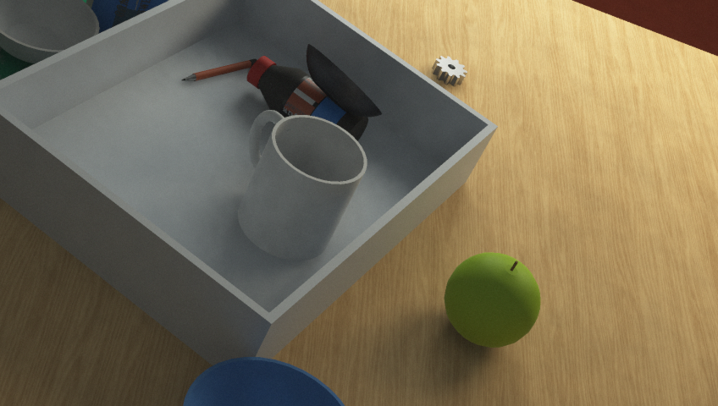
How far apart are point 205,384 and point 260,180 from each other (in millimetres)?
214

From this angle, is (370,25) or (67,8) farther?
(370,25)

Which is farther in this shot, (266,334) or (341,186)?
(341,186)

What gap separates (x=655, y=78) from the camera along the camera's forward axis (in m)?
1.615

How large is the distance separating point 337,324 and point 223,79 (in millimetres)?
311

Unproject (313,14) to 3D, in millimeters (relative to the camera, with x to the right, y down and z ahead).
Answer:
(-45, -189, 1303)

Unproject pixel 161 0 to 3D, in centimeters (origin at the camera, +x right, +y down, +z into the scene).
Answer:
(-18.6, -19.1, 122.6)

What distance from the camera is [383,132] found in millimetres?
1307

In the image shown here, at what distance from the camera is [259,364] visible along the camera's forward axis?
38.24 inches

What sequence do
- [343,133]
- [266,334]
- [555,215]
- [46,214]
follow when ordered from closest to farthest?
1. [266,334]
2. [46,214]
3. [343,133]
4. [555,215]

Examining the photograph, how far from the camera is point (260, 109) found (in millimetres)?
1258

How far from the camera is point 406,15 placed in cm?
149.9

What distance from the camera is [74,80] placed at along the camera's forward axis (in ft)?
3.692

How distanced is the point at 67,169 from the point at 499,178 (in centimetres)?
49.9

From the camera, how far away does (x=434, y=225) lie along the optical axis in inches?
48.58

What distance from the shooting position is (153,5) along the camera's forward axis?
4.014ft
